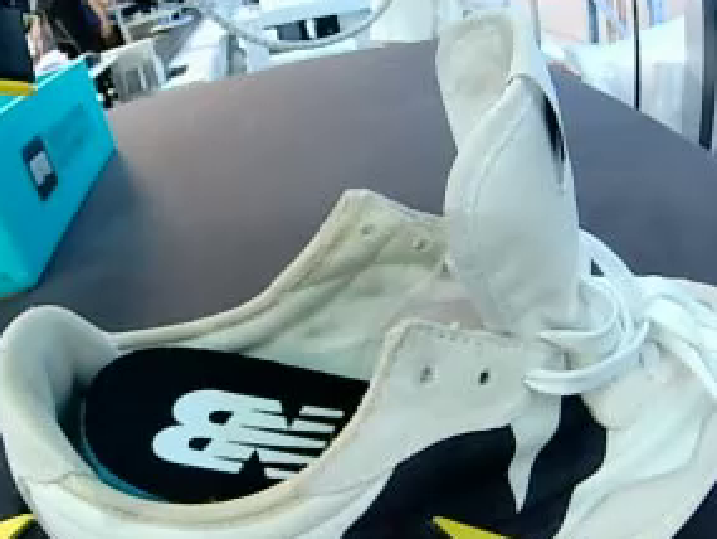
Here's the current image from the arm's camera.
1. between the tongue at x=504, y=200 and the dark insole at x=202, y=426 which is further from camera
The dark insole
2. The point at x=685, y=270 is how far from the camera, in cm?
About 30.3 centimeters
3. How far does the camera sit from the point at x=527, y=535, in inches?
About 5.3 inches
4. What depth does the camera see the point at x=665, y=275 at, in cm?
About 30.1 centimeters
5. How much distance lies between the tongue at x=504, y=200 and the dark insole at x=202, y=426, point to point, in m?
About 0.099 meters
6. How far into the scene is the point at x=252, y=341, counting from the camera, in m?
About 0.163 meters
